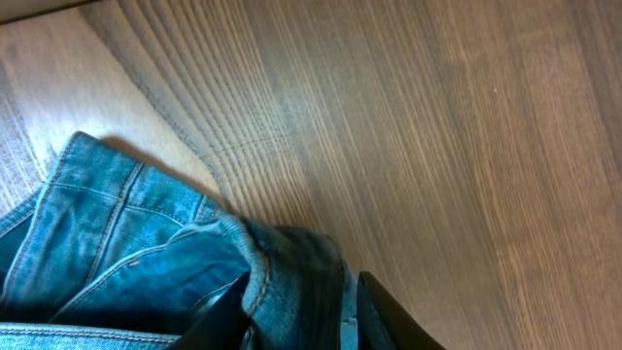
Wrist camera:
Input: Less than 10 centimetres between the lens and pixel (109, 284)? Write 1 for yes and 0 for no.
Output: 0
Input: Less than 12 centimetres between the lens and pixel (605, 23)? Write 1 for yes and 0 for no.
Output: 0
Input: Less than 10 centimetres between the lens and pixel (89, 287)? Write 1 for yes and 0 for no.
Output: 0
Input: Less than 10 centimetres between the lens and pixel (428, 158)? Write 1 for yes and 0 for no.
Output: 0
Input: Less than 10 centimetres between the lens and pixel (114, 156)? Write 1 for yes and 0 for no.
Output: 0
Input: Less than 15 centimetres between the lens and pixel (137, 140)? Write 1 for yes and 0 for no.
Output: 0
